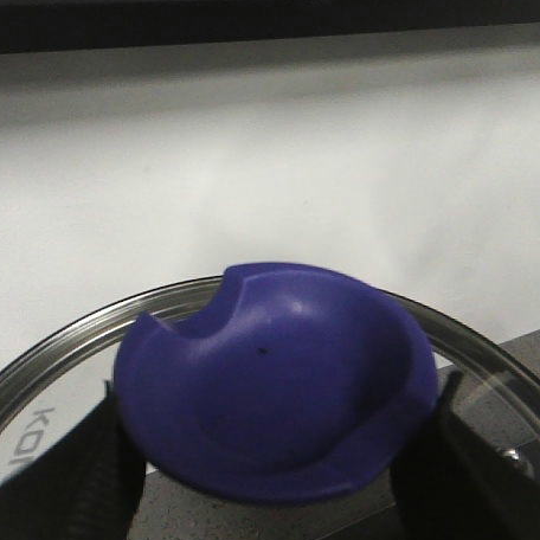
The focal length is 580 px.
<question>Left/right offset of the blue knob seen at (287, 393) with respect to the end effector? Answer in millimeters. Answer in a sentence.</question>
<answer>I'd say 3mm to the right.</answer>
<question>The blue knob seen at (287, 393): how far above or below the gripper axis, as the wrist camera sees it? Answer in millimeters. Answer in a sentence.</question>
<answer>The blue knob seen at (287, 393) is 7mm up.</answer>
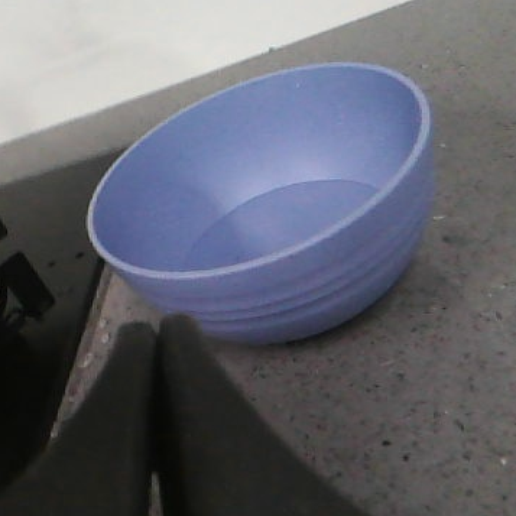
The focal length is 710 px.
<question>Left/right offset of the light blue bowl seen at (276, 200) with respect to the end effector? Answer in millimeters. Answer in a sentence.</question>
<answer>I'd say 61mm to the right.</answer>
